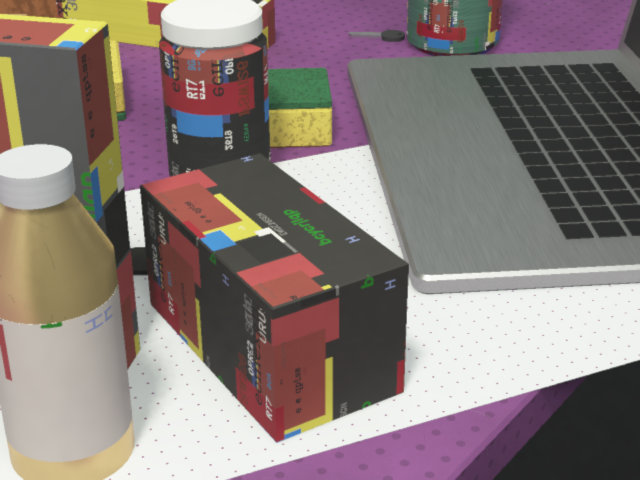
spatial distance the jar near column 214, row 83 to the laptop near column 509, row 164 ... 20 centimetres
measured depth of the box near column 276, row 293 ... 48 centimetres
range to the bottle near column 59, row 326 ... 44 centimetres
d(the bottle near column 59, row 326, the box near column 276, row 293) ... 9 centimetres
